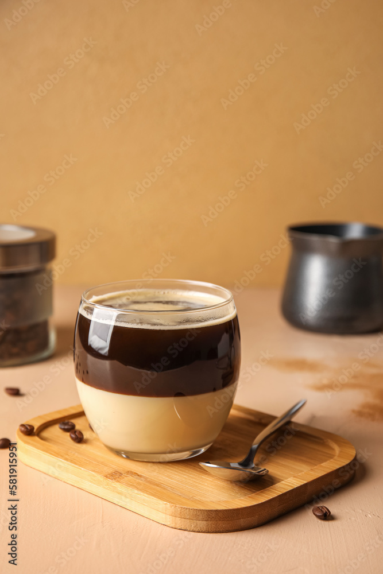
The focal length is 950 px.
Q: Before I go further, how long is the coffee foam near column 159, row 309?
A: Maybe 3.2 inches.
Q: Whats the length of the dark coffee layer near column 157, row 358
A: Roughly 3.3 inches.
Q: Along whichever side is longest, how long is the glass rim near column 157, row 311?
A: 3.2 inches.
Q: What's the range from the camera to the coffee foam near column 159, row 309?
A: Approximately 20.1 inches.
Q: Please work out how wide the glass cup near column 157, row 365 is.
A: 3.3 inches or so.
